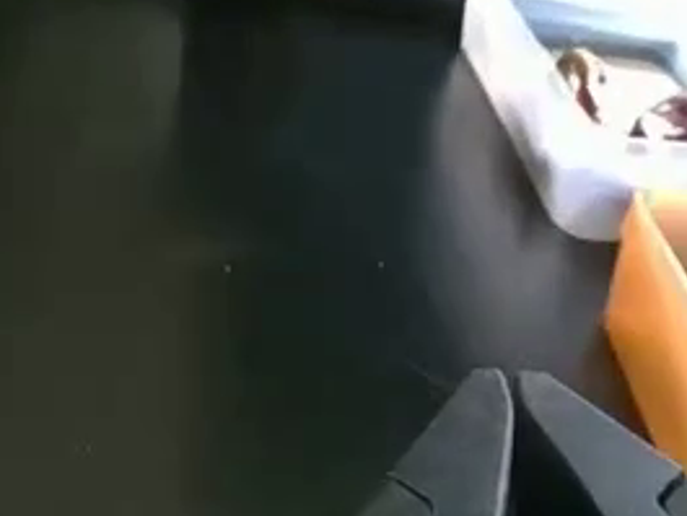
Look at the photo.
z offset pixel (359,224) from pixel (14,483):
13.8 centimetres
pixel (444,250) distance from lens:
40.9 centimetres
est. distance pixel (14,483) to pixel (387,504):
23.5 centimetres
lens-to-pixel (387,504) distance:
6.9 centimetres
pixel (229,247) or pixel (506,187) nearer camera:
pixel (229,247)
